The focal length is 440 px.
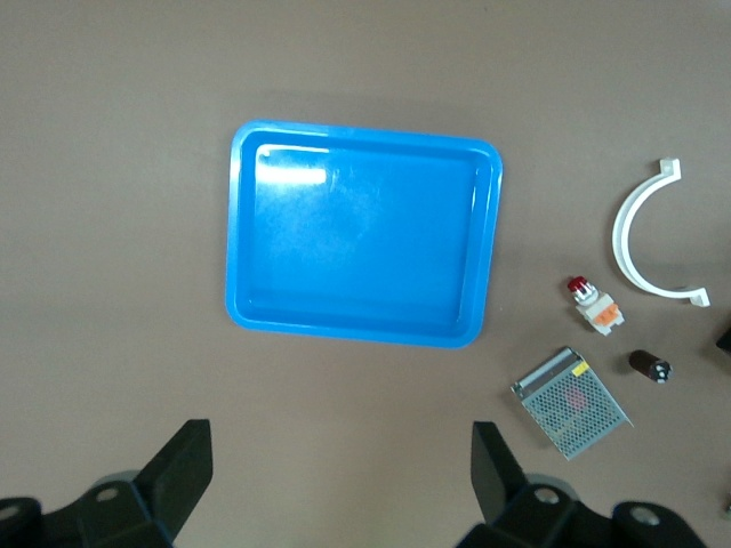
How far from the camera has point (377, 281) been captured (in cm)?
59.3

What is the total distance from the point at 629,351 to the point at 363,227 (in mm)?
404

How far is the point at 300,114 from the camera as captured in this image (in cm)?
55.7

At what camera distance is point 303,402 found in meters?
0.623

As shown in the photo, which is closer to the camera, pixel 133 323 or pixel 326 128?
pixel 326 128

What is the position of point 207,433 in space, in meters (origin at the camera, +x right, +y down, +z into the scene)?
(-0.054, 0.052, 0.148)

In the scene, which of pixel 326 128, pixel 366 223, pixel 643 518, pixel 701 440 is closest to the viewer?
pixel 643 518

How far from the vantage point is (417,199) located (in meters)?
0.575

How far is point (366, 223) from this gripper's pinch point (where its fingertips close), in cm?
43.8

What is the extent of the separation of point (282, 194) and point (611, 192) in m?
0.427

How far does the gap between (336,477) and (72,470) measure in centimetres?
38.8

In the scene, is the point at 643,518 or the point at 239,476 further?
the point at 239,476

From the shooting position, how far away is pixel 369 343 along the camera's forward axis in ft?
1.994

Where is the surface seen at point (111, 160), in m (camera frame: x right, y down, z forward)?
(-0.334, -0.154, 0.569)

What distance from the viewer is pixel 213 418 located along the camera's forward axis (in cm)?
62.8

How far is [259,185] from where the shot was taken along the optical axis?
1.880 ft

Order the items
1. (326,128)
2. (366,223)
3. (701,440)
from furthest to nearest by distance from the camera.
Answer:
(701,440)
(366,223)
(326,128)

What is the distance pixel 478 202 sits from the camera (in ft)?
1.858

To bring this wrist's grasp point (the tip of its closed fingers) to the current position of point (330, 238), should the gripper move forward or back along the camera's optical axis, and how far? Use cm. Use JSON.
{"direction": "forward", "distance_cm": 42.0}

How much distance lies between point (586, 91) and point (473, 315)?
0.314m

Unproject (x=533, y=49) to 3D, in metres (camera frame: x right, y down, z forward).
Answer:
(0.203, -0.283, 0.542)

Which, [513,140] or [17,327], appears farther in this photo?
[17,327]

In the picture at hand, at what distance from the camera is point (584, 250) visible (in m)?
0.584

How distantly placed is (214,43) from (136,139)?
156 mm

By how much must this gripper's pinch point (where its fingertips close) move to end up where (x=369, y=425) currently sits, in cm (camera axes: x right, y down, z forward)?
(1.1, 14.6, 46.4)

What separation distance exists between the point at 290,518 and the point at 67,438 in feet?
1.128

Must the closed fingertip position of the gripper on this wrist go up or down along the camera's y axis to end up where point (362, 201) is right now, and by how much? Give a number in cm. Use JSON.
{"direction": "up", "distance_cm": 16.3}
